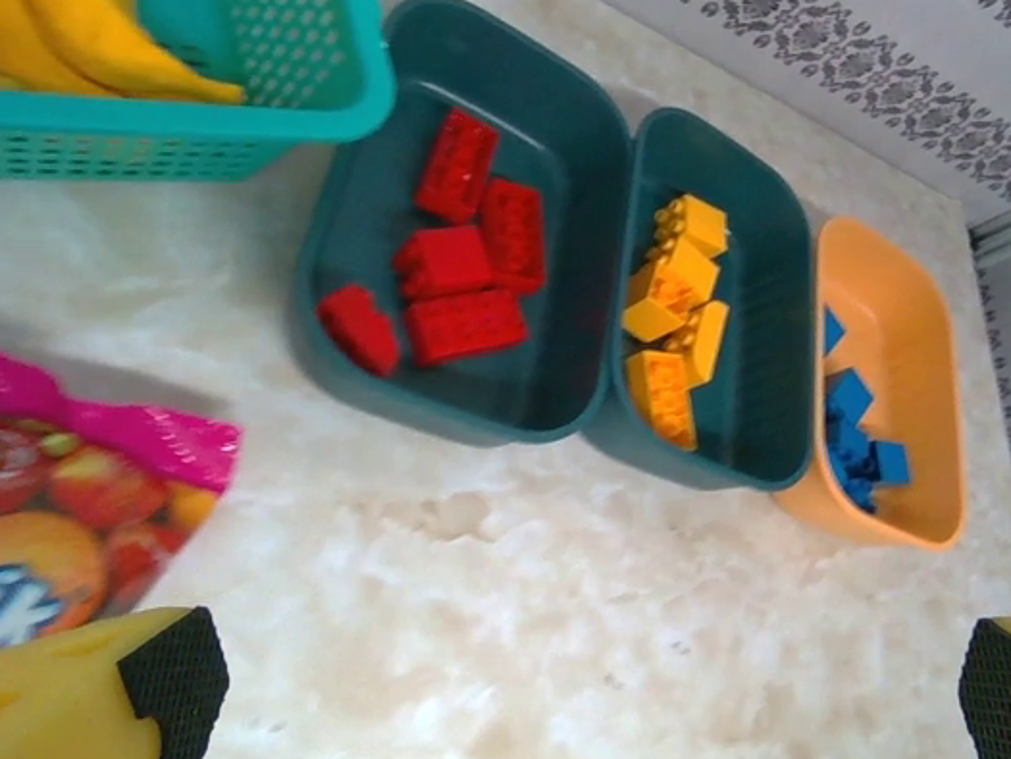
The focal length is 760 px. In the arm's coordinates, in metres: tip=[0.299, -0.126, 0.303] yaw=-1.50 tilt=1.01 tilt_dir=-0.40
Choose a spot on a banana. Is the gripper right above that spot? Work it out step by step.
Banana: at (79, 22)
Going straight down, the gripper lands at: (180, 679)
Offset right in the image: about -0.097 m
Offset up in the image: about 0.248 m
Image right, in the arm's axes = (cos(yaw), sin(yaw)) = (cos(-1.50), sin(-1.50)) = (0.071, -0.997)
Image up, in the arm's axes = (-sin(yaw), cos(yaw)) = (0.997, 0.071)
Move = offset right * image right + offset up * image up = -0.097 * (0.071, -0.997) + 0.248 * (0.997, 0.071) = (0.240, 0.114) m
New position = tip + move = (0.299, -0.126) + (0.240, 0.114) = (0.539, -0.012) m
Length of the move = sqrt(0.240^2 + 0.114^2) = 0.266 m
Lined up (within 0.02 m)? 0.266 >= 0.02, so no
